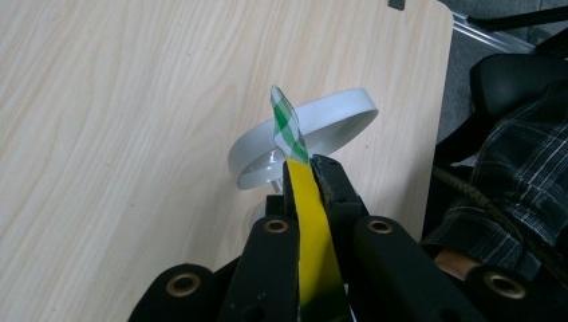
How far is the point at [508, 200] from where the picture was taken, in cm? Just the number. 25.8
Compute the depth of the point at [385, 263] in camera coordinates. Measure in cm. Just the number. 6.0
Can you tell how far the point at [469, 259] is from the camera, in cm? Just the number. 23.2
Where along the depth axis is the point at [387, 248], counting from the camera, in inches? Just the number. 2.5
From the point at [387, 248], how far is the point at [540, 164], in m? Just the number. 0.282
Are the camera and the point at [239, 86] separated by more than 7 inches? Yes
